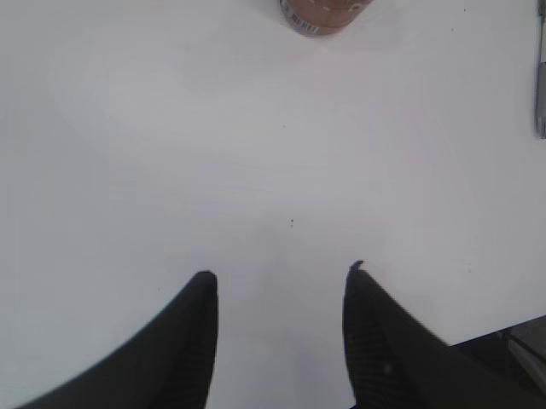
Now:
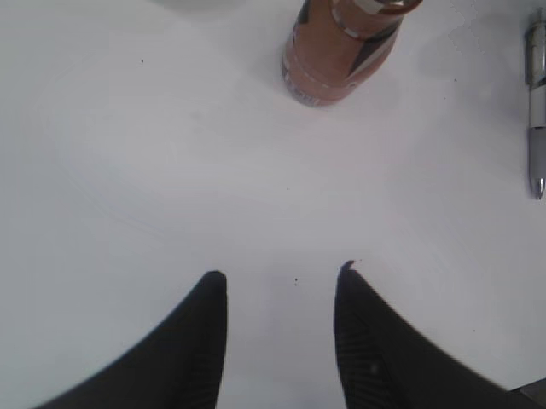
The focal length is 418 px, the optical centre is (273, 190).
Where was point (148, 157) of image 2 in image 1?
[135, 90]
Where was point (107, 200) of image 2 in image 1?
[93, 136]
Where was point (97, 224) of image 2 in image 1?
[84, 161]
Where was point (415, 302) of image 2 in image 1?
[412, 242]
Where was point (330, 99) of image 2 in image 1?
[331, 26]
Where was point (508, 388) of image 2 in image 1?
[501, 327]
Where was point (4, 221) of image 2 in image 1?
out of view
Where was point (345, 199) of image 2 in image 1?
[343, 138]
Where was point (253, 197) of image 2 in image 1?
[248, 134]
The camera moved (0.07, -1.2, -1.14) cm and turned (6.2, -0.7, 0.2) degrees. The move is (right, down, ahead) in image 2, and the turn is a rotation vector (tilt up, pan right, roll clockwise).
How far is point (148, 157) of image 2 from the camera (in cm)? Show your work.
Same point in image 1: (135, 90)
Lens distortion: small
With the camera's turn undone = (135, 90) rotated by (-6.2, 0.7, -0.2) degrees = (143, 138)
Parallax in y = 138 - 157 = -19 px
Pixels from centre = 138 - 190 = -52 px
Depth = (focal length * move down - pixels from centre * move ahead) / parallax = (418 * (-1.2) - (-52) * (-1.14)) / (-19) = (-501.6 - 59.28) / (-19) = -560.88 / (-19) = 29.5 cm
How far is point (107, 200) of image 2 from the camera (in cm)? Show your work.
Same point in image 1: (93, 136)
Lens distortion: small
With the camera's turn undone = (93, 136) rotated by (-6.2, 0.7, -0.2) degrees = (100, 182)
Parallax in y = 182 - 200 = -18 px
Pixels from centre = 182 - 190 = -8 px
Depth = (focal length * move down - pixels from centre * move ahead) / parallax = (418 * (-1.2) - (-8) * (-1.14)) / (-18) = (-501.6 - 9.12) / (-18) = -510.72 / (-18) = 28.4 cm
